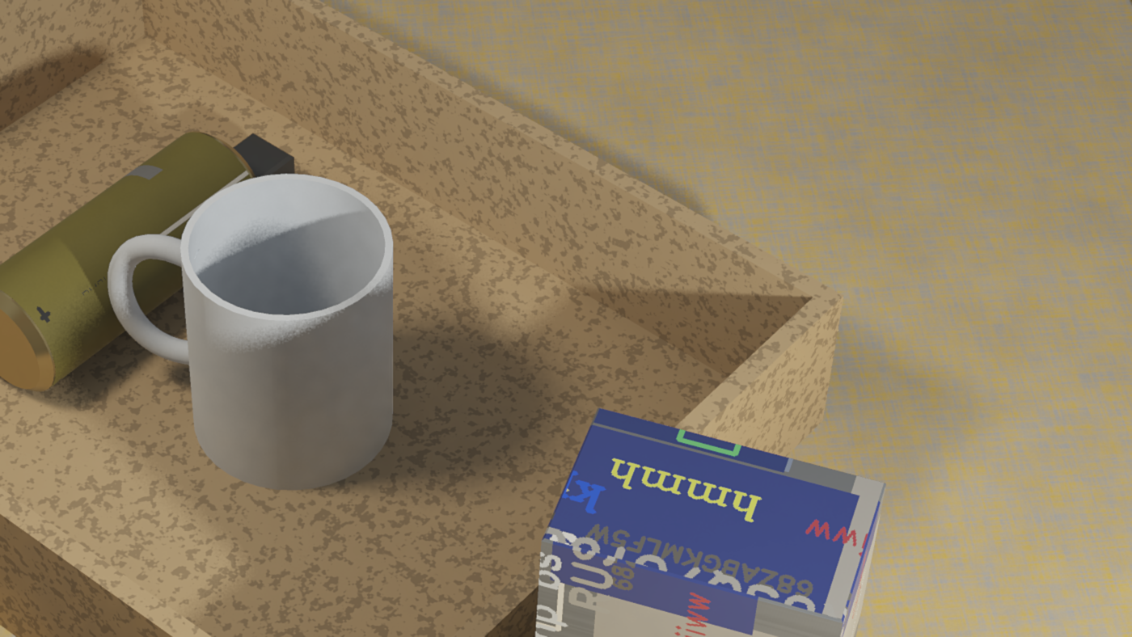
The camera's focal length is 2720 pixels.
<question>Report the depth value at the can at (80, 251). Roughly is fine.</question>
<answer>About 44 inches.</answer>
<question>Which is closer to the camera if you compare the surface at (289, 380) and the surface at (939, 261)?</question>
<answer>The surface at (289, 380).</answer>
<question>please estimate depth for the mug at (276, 368)
Roughly is fine.</question>
<answer>About 42 inches.</answer>
